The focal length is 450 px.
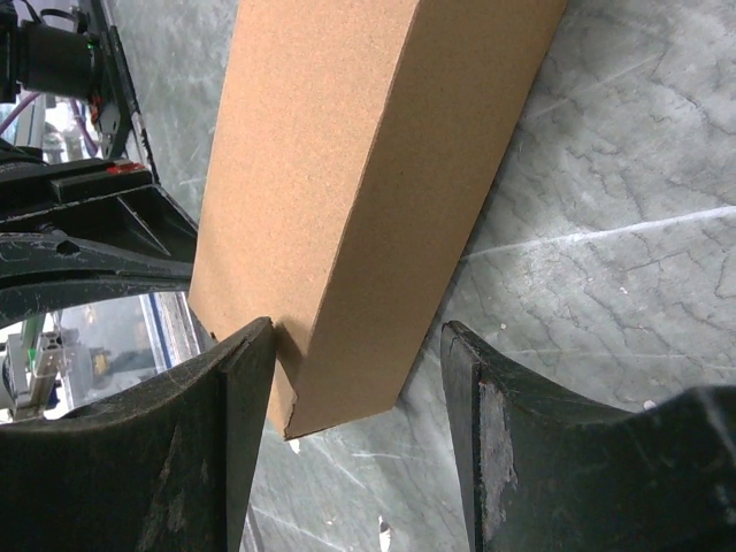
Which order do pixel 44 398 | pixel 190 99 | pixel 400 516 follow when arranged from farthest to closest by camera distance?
pixel 44 398, pixel 190 99, pixel 400 516

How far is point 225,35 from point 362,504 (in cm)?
27.6

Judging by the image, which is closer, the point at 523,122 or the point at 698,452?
the point at 698,452

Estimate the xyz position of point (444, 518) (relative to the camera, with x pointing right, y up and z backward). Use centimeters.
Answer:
(2.6, -9.4, -17.2)

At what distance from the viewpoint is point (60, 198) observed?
223 millimetres

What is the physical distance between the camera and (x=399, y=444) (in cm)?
18.8

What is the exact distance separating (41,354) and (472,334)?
877 millimetres

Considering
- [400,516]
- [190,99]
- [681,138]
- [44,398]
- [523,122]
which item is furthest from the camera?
[44,398]

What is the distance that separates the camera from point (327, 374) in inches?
5.80

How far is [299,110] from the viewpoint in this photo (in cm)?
13.3

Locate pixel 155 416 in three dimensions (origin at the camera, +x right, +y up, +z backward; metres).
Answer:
(-0.035, -0.023, -0.070)

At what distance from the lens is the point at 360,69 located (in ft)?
0.370

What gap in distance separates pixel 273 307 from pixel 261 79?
7.5 centimetres

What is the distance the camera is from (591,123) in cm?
12.7

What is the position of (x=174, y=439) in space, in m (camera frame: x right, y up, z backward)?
(-0.034, -0.028, -0.075)

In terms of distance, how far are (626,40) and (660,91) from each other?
17 millimetres

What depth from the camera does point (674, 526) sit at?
0.036 metres

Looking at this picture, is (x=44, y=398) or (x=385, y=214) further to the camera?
(x=44, y=398)

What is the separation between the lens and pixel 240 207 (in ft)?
0.532

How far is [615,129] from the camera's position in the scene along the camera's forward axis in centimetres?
12.2

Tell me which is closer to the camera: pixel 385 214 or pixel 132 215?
pixel 385 214

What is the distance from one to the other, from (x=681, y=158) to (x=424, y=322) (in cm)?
9.1

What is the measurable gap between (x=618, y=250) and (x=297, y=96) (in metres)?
0.101
